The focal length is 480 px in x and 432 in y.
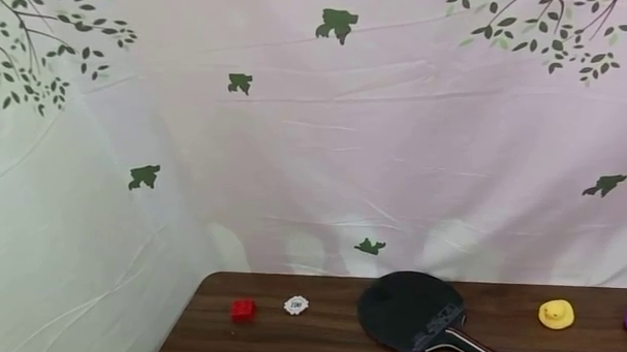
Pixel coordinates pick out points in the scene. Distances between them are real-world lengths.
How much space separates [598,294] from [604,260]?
0.07 metres

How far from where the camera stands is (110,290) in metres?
0.67

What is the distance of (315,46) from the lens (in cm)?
53.8

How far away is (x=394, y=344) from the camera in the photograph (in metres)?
0.65

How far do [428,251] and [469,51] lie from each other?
35.0 cm

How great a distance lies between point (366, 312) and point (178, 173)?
0.37m

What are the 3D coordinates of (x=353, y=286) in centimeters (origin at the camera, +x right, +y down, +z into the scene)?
(6.7, 20.5, 77.8)

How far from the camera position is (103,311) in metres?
0.66

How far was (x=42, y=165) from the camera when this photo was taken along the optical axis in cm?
56.4

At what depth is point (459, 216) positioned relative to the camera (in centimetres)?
66.3

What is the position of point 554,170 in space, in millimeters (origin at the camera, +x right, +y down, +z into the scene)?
(296, -8, 557)

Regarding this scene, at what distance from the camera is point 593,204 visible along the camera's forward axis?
0.57 m

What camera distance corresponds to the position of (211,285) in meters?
0.86

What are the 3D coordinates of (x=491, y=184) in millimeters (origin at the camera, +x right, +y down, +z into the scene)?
(235, 12, 605)

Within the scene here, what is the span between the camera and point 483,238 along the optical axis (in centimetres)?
64.5

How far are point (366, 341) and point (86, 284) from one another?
1.240 ft
